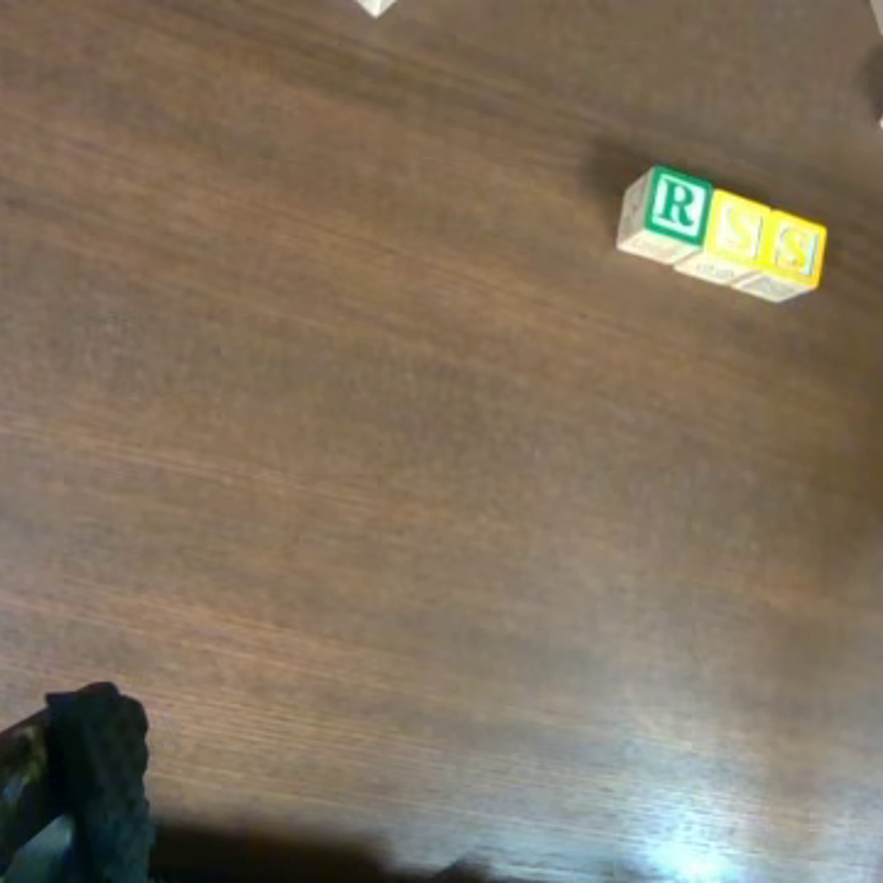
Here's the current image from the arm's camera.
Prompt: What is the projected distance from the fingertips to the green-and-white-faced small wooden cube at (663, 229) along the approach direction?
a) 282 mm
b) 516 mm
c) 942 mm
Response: a)

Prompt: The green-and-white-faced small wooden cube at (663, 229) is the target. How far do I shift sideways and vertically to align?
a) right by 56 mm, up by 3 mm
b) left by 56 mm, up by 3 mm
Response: a)

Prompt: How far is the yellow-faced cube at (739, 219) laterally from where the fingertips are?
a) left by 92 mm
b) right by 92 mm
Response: b)

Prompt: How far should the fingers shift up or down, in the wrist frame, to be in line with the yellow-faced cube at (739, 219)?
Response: Up by 5 mm

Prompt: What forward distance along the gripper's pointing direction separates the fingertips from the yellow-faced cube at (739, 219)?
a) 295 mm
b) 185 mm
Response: a)

